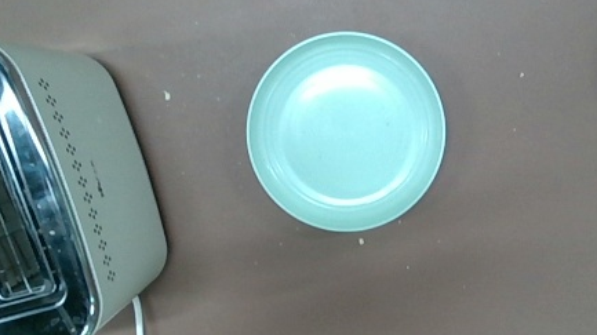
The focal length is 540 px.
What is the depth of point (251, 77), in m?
0.55
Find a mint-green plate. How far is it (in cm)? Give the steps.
Position in the image: (345, 133)
Edges: (346, 32), (346, 230)
Size in pixels = 230 - 32 = 198 px
True size: about 19.8 cm
Depth = focal length * true size / size in pixels = 540 * 19.8 / 198 = 54.0 cm
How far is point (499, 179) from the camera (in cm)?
56.1
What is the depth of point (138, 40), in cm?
54.0
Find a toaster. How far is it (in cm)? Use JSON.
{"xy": [24, 133], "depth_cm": 37.6}
